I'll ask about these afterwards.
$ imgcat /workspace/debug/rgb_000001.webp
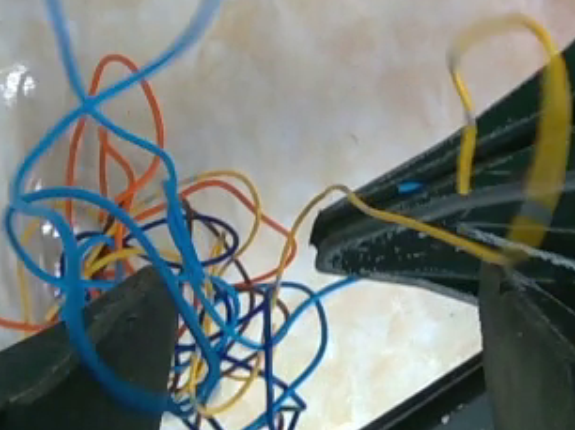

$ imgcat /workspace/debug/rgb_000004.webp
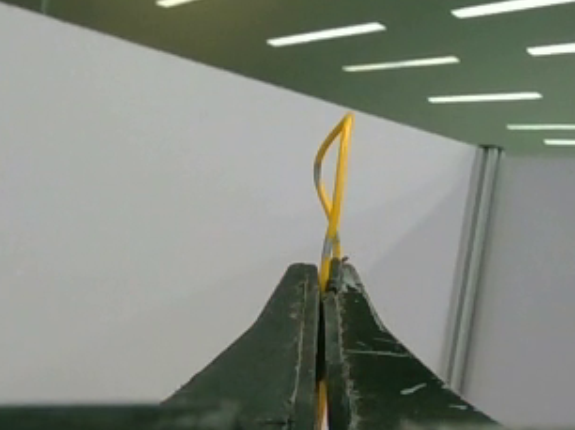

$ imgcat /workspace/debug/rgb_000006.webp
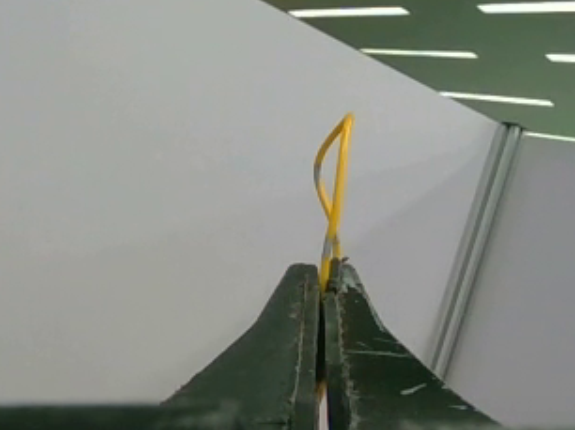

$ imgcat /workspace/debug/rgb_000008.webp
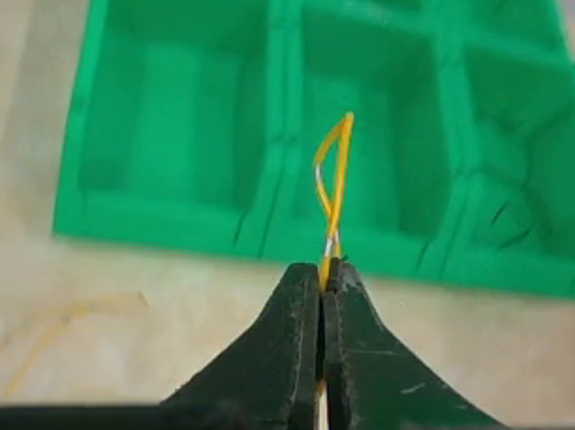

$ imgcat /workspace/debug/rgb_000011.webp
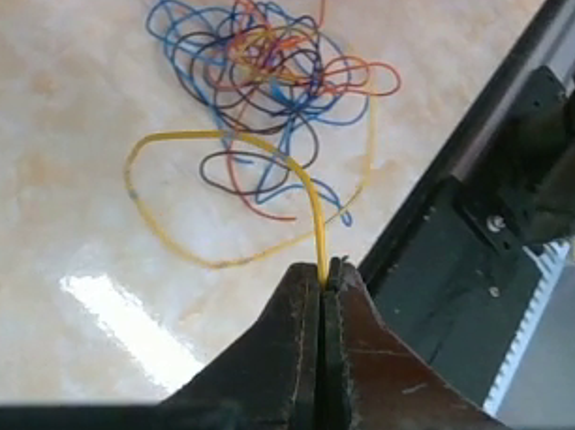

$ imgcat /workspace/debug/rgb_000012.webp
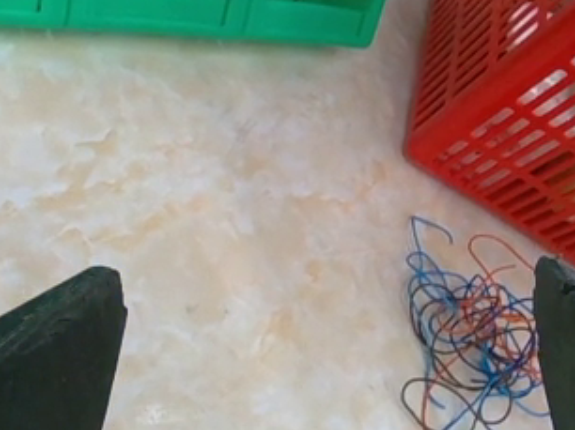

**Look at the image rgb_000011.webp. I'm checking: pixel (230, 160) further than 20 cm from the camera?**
Yes

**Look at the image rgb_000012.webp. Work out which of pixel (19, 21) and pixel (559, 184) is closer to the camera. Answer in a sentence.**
Pixel (19, 21) is nearer the lens.

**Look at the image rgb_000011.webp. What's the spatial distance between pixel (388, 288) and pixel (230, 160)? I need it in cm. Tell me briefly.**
About 13.7 cm.

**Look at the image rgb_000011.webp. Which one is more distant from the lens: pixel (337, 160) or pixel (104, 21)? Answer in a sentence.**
The more distant is pixel (337, 160).

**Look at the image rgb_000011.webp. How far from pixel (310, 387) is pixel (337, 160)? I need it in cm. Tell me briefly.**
Close to 41.0 cm.

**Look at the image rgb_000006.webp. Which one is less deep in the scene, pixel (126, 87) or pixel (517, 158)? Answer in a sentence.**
It's pixel (126, 87).

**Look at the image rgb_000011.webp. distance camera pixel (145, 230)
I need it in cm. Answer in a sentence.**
The camera is 40.4 cm from pixel (145, 230).

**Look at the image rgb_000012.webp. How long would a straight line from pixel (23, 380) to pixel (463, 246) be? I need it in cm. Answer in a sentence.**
It comes to 50.0 cm.

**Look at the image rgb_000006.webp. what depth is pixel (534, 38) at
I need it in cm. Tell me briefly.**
Close to 156.8 cm.

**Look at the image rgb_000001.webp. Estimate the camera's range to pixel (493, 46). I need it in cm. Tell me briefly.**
Close to 37.1 cm.

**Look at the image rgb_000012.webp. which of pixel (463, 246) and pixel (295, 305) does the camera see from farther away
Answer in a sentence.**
Pixel (463, 246) is farther.

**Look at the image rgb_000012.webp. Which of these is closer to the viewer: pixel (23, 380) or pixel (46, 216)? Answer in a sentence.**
Pixel (23, 380) is closest.

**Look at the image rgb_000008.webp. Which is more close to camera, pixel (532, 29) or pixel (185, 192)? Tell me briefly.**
Pixel (185, 192), it seems.

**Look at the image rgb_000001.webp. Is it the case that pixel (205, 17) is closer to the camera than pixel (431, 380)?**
Yes

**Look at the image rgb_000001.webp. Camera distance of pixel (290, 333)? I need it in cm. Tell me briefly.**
Maybe 29.4 cm.

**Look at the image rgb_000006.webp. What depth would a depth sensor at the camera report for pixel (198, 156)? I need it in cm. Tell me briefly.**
Depth: 75.7 cm.

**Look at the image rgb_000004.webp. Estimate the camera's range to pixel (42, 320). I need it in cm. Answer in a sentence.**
I'd say 69.0 cm.

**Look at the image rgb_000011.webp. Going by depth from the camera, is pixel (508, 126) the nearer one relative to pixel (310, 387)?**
No

